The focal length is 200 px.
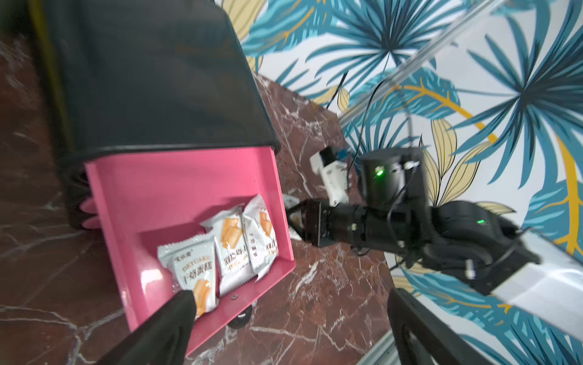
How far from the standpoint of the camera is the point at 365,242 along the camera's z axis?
271 millimetres

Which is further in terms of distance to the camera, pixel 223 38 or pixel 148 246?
pixel 223 38

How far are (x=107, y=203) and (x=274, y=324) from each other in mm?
311

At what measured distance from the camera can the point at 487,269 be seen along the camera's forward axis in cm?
19.2

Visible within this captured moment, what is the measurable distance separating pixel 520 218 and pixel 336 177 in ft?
1.70

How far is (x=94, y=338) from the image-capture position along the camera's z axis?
0.705ft

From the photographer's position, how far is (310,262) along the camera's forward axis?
45.2 cm

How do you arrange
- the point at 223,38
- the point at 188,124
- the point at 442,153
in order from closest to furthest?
the point at 188,124, the point at 223,38, the point at 442,153

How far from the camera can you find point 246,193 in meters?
0.26

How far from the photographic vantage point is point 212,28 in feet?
0.79

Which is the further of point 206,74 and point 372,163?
point 372,163

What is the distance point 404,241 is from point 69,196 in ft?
1.09

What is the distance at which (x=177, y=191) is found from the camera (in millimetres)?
203

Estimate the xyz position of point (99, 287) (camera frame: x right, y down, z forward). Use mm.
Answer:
(-217, 112, 230)

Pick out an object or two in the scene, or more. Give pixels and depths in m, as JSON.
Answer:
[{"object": "pink drawer", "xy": [177, 189], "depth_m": 0.202}]

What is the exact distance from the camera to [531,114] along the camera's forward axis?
490mm

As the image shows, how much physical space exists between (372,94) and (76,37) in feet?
2.67

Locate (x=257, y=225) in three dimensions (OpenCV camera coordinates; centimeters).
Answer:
(-3.8, 4.7, 23.4)
